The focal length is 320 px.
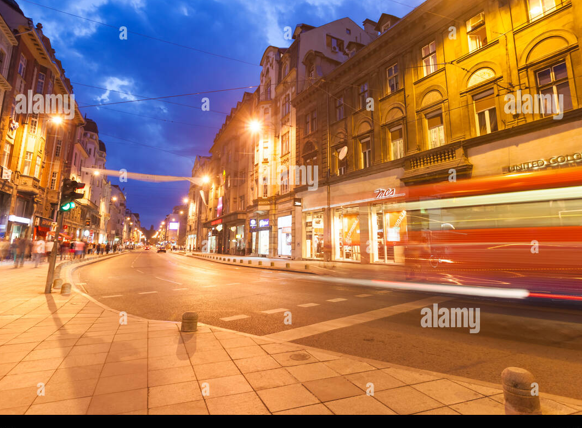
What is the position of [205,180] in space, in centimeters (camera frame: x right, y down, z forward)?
(-768, -305, 2870)

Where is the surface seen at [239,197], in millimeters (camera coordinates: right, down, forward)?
(-7097, -2415, 44167)

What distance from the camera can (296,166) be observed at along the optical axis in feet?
100

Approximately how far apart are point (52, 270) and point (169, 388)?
8.96 m

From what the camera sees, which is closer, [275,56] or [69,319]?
[69,319]

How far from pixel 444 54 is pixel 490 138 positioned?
6.38 meters

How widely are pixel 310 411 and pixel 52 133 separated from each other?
42736 millimetres

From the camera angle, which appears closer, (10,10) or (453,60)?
(453,60)

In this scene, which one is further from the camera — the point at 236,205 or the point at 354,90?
the point at 236,205

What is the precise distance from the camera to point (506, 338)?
5945mm

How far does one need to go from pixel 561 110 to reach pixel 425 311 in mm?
11718

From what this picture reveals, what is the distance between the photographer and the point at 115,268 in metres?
22.5

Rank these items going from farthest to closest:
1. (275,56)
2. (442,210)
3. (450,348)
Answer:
(275,56) > (442,210) > (450,348)

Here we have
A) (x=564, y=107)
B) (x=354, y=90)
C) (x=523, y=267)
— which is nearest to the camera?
(x=523, y=267)

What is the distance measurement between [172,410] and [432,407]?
98.8 inches

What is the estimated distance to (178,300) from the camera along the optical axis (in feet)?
33.3

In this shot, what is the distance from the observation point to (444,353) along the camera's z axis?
516cm

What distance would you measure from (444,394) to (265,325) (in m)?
4.05

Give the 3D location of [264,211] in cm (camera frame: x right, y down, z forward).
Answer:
(-290, -30, 3471)

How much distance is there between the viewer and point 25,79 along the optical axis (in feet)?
92.2

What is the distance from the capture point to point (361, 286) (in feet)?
43.9

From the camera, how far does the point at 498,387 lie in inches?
148
